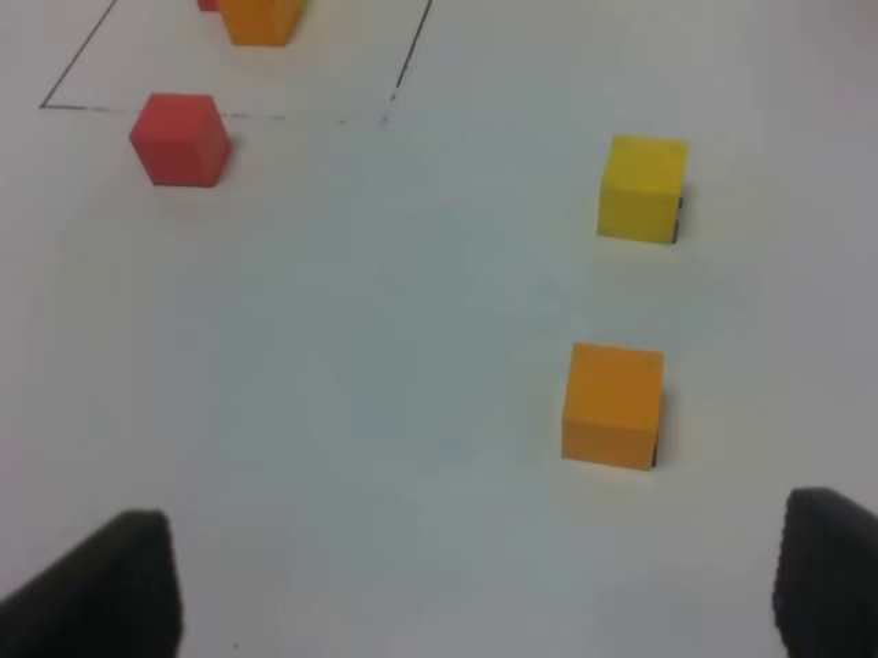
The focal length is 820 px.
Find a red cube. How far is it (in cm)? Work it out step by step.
Position in the image: (181, 140)
Endpoints: (130, 138), (229, 141)
Span in the image = √((229 - 130)² + (141 - 138)²) = 99 px
Real span ≈ 6.0 cm
Depth = focal length · real span / span in the image = 820 · 6.0 / 99 = 49.7 cm
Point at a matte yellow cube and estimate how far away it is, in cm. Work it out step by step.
Position in the image: (641, 188)
Endpoints: (635, 238), (648, 138)
Span in the image = √((648 - 635)² + (238 - 138)²) = 101 px
Real span ≈ 5.3 cm
Depth = focal length · real span / span in the image = 820 · 5.3 / 101 = 43.0 cm
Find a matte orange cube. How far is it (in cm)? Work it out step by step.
Position in the image: (613, 383)
Endpoints: (605, 464), (620, 348)
Span in the image = √((620 - 605)² + (464 - 348)²) = 117 px
Real span ≈ 5.1 cm
Depth = focal length · real span / span in the image = 820 · 5.1 / 117 = 35.7 cm
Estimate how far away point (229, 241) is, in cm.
47.2
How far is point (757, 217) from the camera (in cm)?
45.1
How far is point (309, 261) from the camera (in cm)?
45.8
